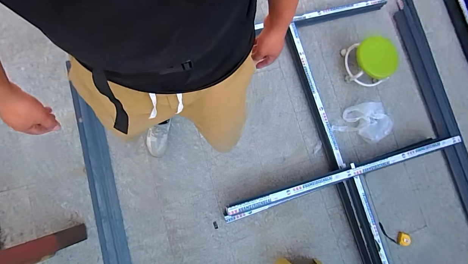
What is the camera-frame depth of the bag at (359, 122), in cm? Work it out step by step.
Edges: (331, 126), (393, 126)
Real size parallel to the image plane ≈ 35.9 cm
Size in pixels = 393 - 331 = 62 px
Focal length ≈ 250 px
Distance from the camera = focal length × real size / size in pixels = 250 × 35.9 / 62 = 144.8 cm
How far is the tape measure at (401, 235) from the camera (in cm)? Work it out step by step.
Edges: (380, 228), (411, 241)
Real size parallel to the image plane ≈ 19.7 cm
Size in pixels = √((411 - 380)² + (241 - 228)²) = 34 px
Distance from the camera = focal length × real size / size in pixels = 250 × 19.7 / 34 = 144.9 cm
